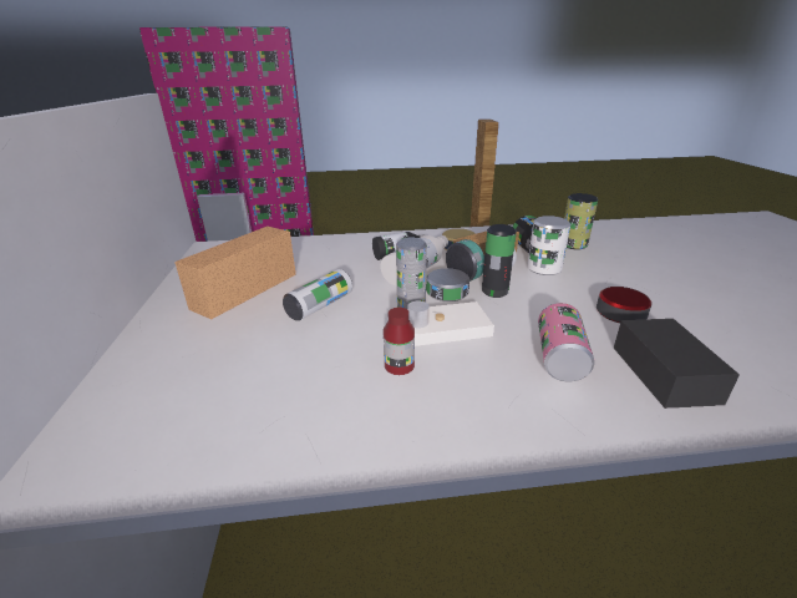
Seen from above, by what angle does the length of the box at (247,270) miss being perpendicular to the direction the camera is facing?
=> roughly 58°
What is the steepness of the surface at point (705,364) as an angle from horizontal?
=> roughly 0°
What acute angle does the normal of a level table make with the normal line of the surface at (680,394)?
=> roughly 90°
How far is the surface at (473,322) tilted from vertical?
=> roughly 88°
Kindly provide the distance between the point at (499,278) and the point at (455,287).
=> roughly 87 millimetres
